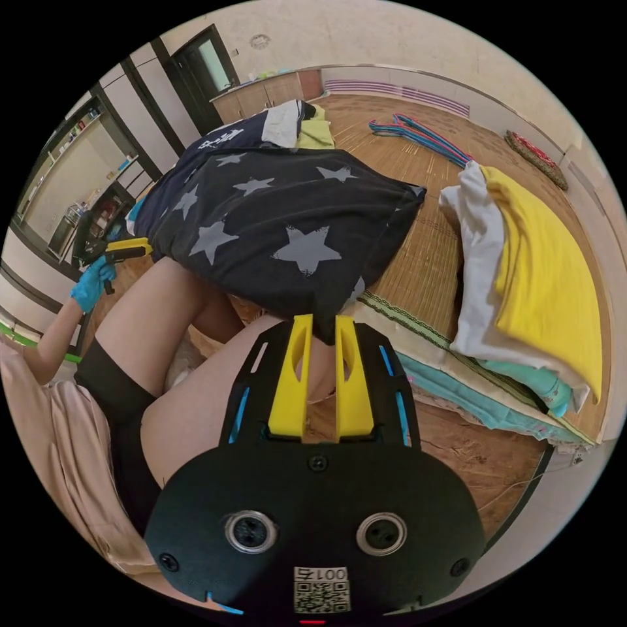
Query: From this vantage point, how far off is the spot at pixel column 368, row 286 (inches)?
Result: 8.2 in or so.
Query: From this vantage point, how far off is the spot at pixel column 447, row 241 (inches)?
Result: 8.8 in or so.
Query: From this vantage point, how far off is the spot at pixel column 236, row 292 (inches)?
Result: 8.0 in or so.
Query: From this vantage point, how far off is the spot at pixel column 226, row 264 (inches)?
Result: 7.9 in or so.
